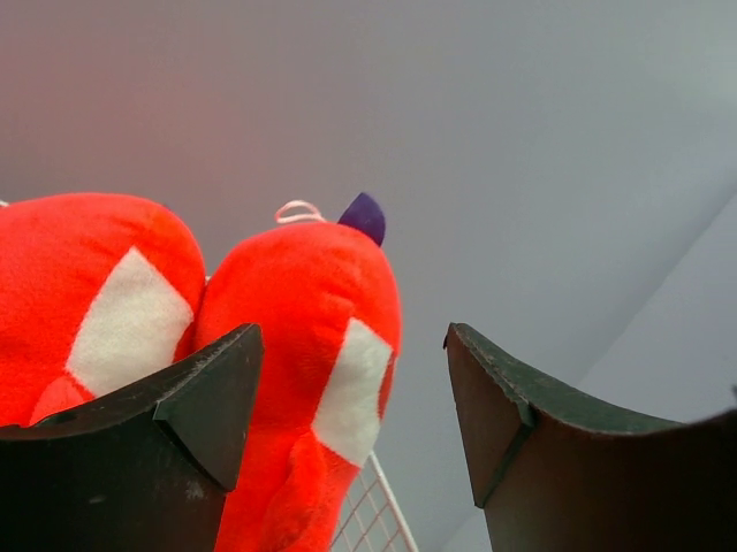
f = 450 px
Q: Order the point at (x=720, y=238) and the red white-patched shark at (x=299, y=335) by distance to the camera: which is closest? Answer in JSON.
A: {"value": "red white-patched shark at (x=299, y=335)"}
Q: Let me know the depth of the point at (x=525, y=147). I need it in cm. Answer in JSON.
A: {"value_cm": 45.3}
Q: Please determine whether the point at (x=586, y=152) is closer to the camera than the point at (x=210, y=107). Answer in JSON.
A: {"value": false}
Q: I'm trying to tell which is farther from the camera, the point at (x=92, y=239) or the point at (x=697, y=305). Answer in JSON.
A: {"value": "point at (x=697, y=305)"}
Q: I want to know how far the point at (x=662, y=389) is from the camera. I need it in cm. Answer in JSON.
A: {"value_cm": 64.0}
